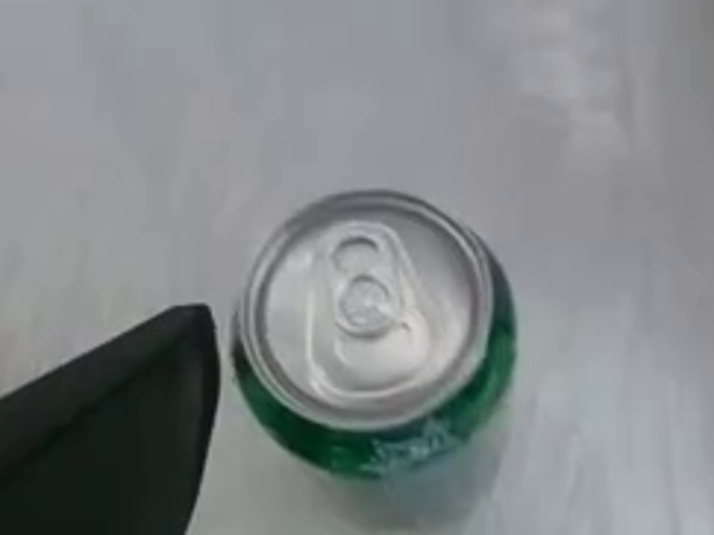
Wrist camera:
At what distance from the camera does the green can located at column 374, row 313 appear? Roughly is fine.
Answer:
20 centimeters
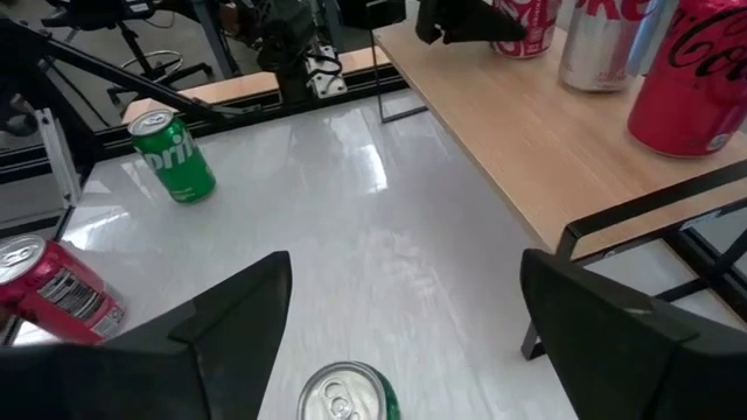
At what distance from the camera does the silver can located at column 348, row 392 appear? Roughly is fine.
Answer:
23 centimeters
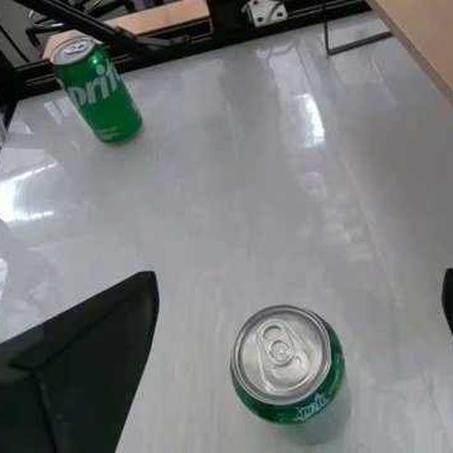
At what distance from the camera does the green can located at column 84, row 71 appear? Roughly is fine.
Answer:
46 centimeters
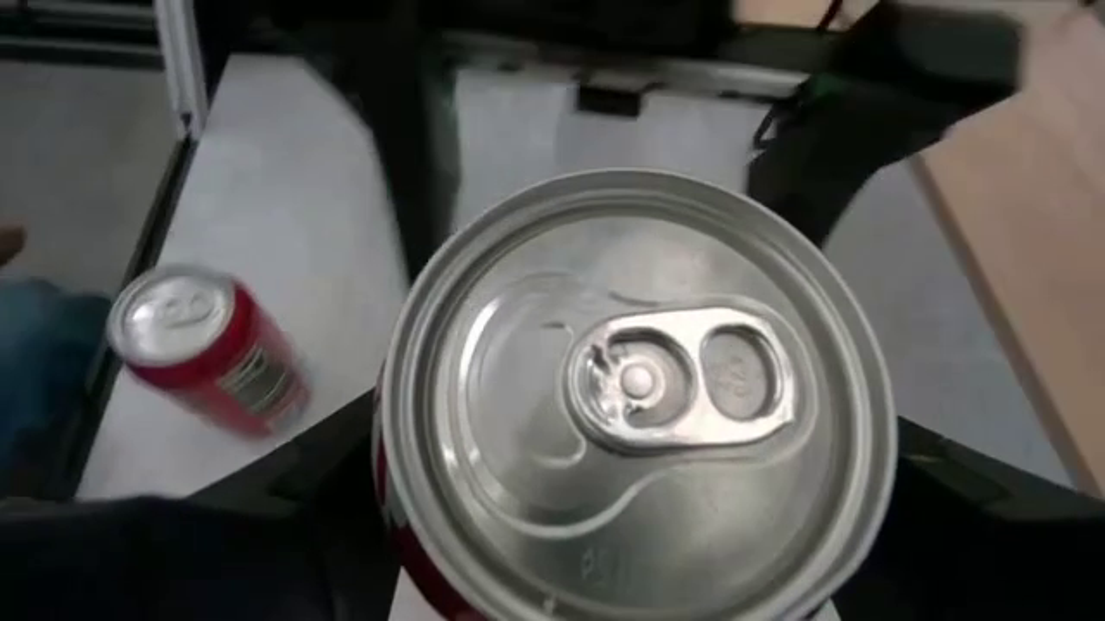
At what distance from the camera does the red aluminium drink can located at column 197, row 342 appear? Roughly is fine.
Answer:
27 centimeters
